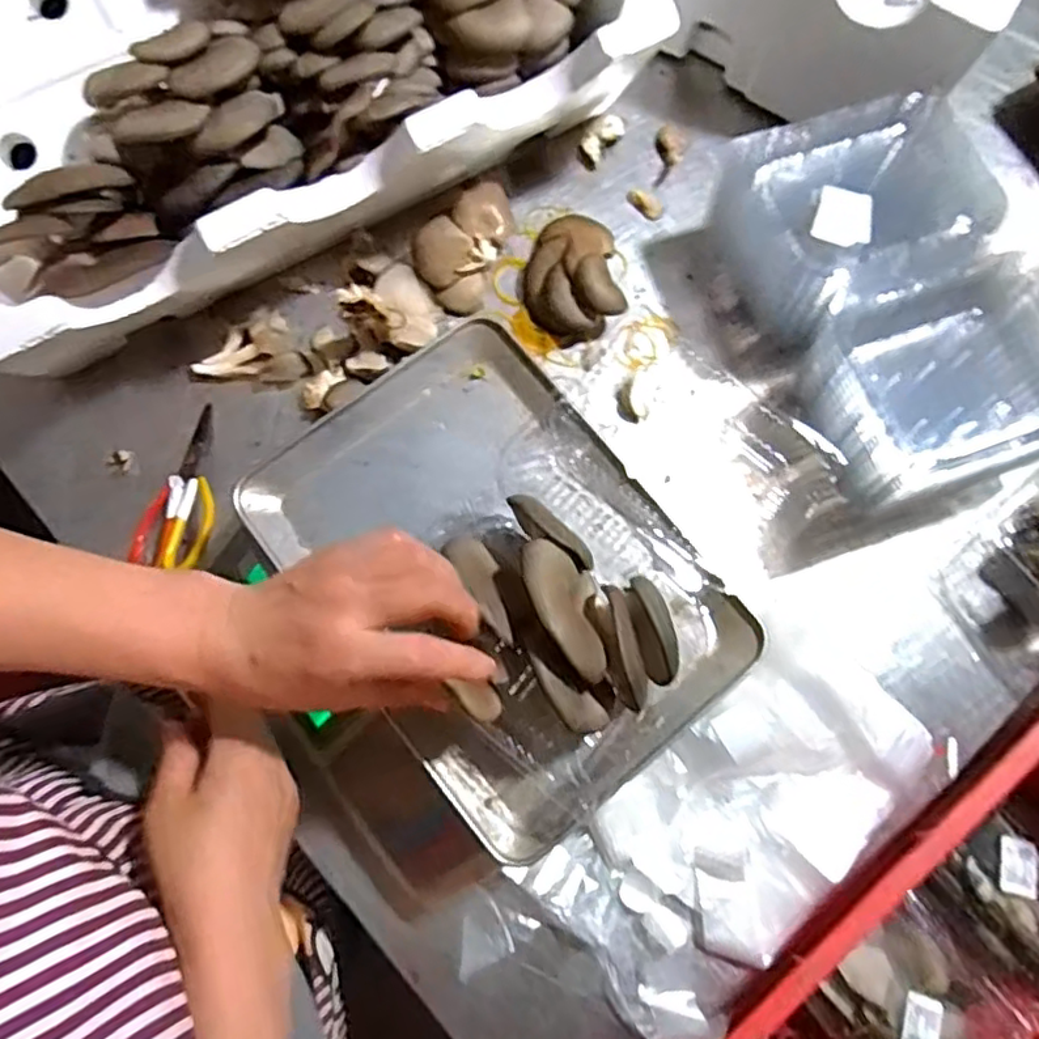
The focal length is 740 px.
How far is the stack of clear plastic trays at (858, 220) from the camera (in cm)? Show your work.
Endpoints: (721, 270), (977, 147)
Actual size ≈ 24.5 cm
Apparent size = √((977 - 721)² + (270 - 147)²) = 284 px
Depth = focal length × actual size / apparent size = 740 × 24.5 / 284 = 63.8 cm
